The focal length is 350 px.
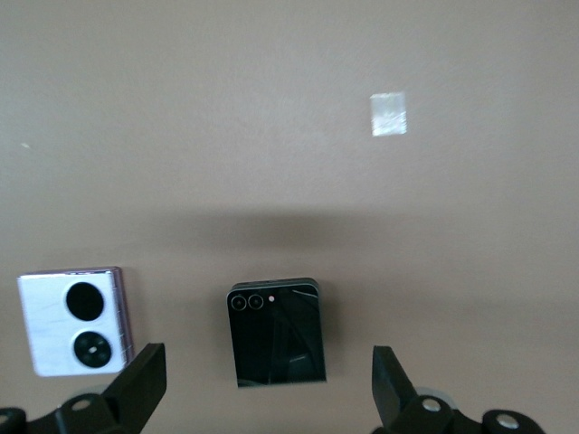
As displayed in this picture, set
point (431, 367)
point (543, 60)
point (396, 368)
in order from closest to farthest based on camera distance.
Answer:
point (396, 368) → point (543, 60) → point (431, 367)

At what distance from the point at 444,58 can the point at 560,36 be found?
3.18 inches

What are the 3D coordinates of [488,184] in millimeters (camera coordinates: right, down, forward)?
(149, -27, 264)

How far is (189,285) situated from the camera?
0.284 m

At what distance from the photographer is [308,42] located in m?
0.254

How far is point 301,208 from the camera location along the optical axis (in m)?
0.272

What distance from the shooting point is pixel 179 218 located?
0.906ft

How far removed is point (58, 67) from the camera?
10.33 inches

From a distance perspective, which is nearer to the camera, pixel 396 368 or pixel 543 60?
pixel 396 368

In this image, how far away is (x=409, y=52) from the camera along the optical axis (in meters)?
0.252

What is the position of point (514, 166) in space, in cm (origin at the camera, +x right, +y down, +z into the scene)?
(16.7, -4.1, 26.1)

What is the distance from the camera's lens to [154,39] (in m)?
0.257

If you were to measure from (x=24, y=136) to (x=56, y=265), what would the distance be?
0.104 metres

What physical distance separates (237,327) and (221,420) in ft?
0.323

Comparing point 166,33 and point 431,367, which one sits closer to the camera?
point 166,33

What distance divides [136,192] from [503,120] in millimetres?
284

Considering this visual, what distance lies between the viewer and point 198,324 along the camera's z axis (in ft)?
0.944

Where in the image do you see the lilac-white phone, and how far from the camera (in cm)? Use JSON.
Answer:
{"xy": [74, 323], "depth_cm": 27.5}
